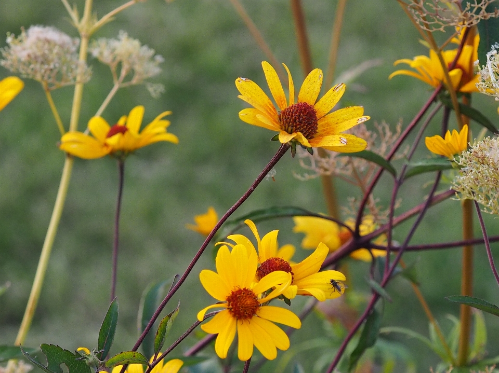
Physically, the dried flower head at column 129, row 61 is about five centimetres in length.
From the camera's viewpoint, the farther of the pale yellow stem at column 46, row 252 and the yellow petal at column 274, row 85 is the pale yellow stem.
The dried flower head at column 129, row 61 appears at a camera distance of forty-five centimetres.
A string stretched from the dried flower head at column 129, row 61 to the green leaf at column 148, row 312 would measure fourteen centimetres.
